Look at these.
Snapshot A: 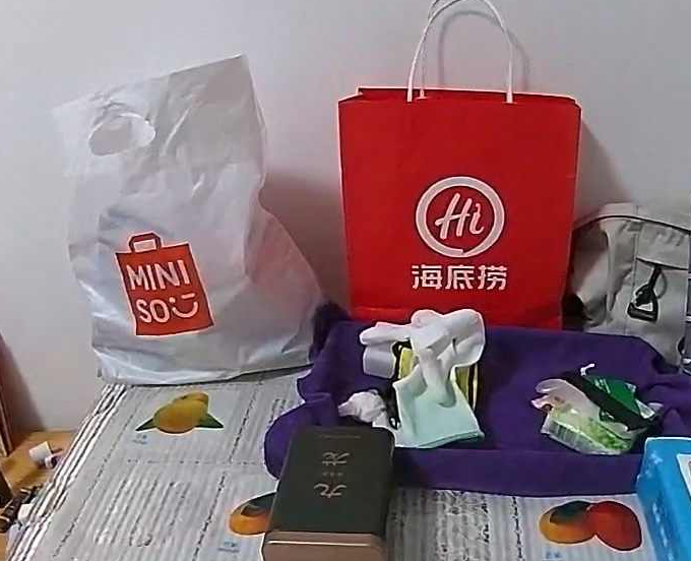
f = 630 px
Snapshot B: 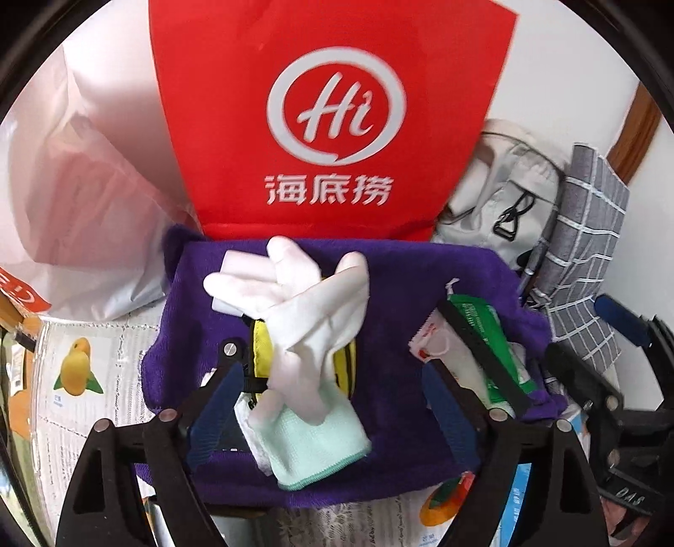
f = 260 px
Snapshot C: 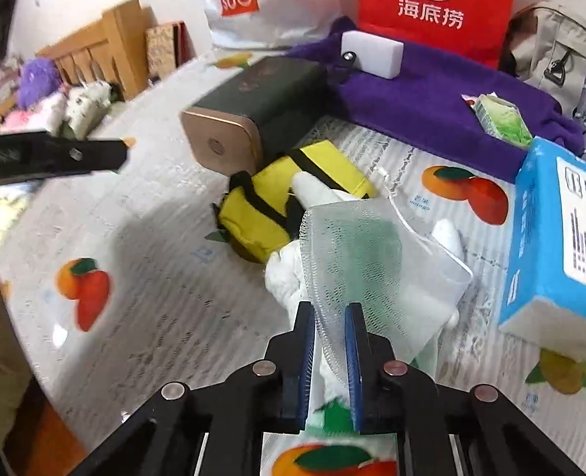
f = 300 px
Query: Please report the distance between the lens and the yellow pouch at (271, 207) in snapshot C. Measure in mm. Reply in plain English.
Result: The camera is 205 mm from the yellow pouch at (271, 207) in snapshot C.
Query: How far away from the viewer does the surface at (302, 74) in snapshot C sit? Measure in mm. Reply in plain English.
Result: It's about 233 mm away.
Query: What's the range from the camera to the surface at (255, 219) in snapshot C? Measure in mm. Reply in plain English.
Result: It's about 193 mm away.
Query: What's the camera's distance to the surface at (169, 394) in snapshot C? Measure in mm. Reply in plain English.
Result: Roughly 66 mm.
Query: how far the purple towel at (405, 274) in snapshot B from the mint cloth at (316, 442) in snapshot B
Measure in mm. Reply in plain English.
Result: Somewhere around 175 mm.
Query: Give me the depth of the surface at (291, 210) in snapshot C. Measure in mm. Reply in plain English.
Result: It's 193 mm away.
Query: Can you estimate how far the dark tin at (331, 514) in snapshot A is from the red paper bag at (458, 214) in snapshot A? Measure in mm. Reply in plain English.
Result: 337 mm
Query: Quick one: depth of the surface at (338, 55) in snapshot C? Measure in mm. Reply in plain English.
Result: Close to 365 mm.
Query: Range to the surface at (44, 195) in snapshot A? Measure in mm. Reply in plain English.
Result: About 771 mm from the camera.
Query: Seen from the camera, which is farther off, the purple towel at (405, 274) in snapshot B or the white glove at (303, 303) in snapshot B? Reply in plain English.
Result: The purple towel is farther.
